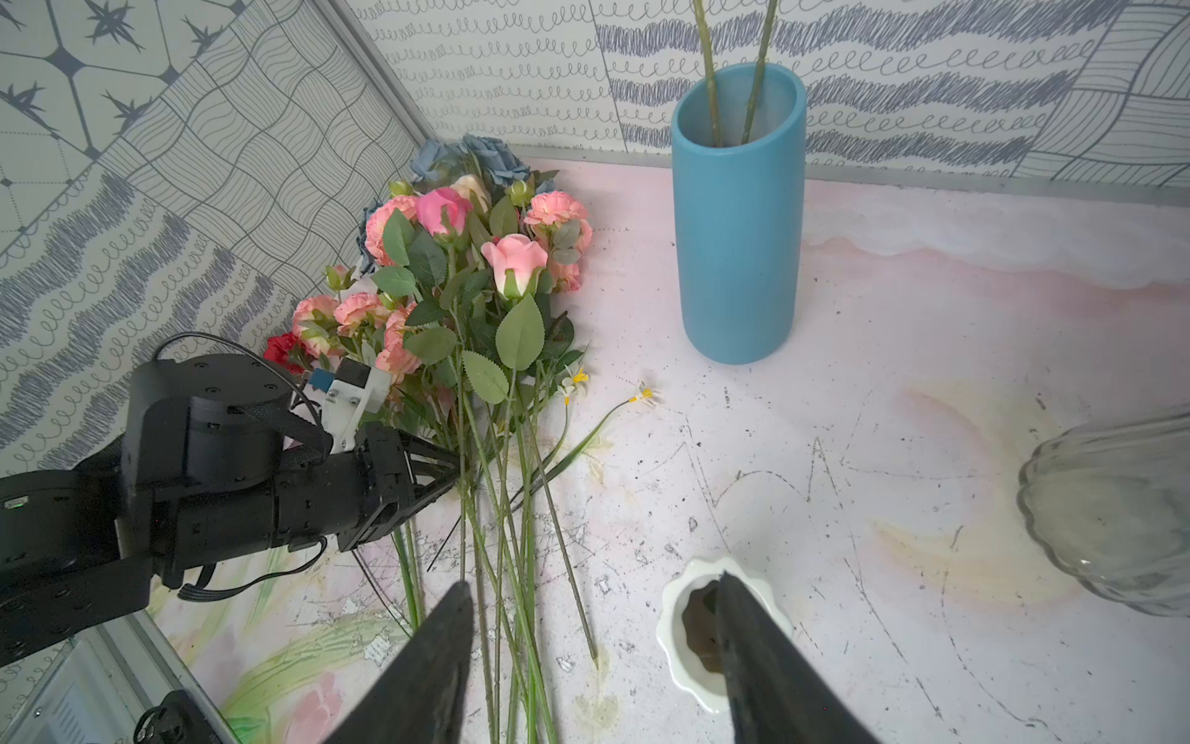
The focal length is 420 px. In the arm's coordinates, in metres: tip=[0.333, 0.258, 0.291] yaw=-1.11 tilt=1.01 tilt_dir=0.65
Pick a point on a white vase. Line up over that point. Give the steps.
White vase: pixel (669, 617)
Spot straight below the gripper: (657, 610)
Gap right in the picture ≈ 0.004 m
Gap up in the picture ≈ -0.003 m
Picture right, in the arm's axes = (cos(yaw), sin(yaw)) = (cos(-1.11), sin(-1.11)) = (0.445, -0.896)
Picture up, in the arm's axes = (-sin(yaw), cos(yaw)) = (0.896, 0.445)
Move = gap right × picture right + gap up × picture up = 0.004 × (0.445, -0.896) + (-0.003) × (0.896, 0.445) = (-0.001, -0.005) m
Goal = tip + move = (0.333, 0.258) + (-0.001, -0.005) = (0.332, 0.253) m
Length of the move = √((-0.001)² + (-0.005)²) = 0.005 m
Lined up to begin with (within 0.02 m)? 0.005 < 0.02, so yes
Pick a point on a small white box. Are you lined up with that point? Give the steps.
Small white box: pixel (352, 394)
Spot straight below the gripper: (657, 610)
Gap right in the picture ≈ -0.262 m
Gap up in the picture ≈ 0.154 m
Picture right, in the arm's axes = (cos(yaw), sin(yaw)) = (cos(-1.11), sin(-1.11)) = (0.445, -0.896)
Picture up, in the arm's axes = (-sin(yaw), cos(yaw)) = (0.896, 0.445)
Move = gap right × picture right + gap up × picture up = -0.262 × (0.445, -0.896) + 0.154 × (0.896, 0.445) = (0.021, 0.303) m
Goal = tip + move = (0.333, 0.258) + (0.021, 0.303) = (0.354, 0.561) m
Length of the move = √(0.021² + 0.303²) = 0.304 m
Lined up (within 0.02 m)? 0.304 ≥ 0.02, so no
